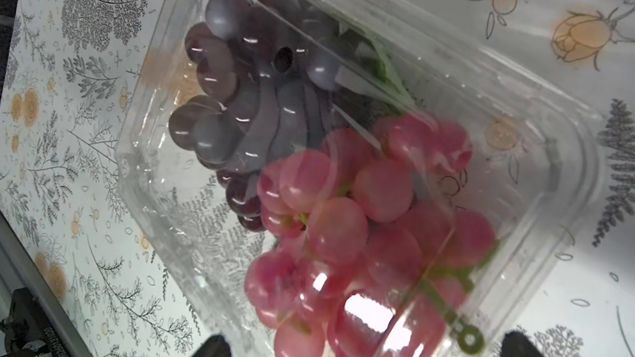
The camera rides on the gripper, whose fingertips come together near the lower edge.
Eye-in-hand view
Q1. If I wanted my jaws lined up with the container seen at x=501, y=166, how far would I slide sideways?
1: right 2.2 inches 2: left 2.2 inches
A1. 1

Q2. Given the gripper's current pointing direction, how far ahead of the fingertips is the container seen at x=501, y=166?
1: 8.8 inches 2: 15.6 inches 3: 2.8 inches 4: 5.0 inches
A2. 3

Q3. Seen from my wrist camera, is the container seen at x=501, y=166 above or below my line, and how far?
A3. up 0.4 inches

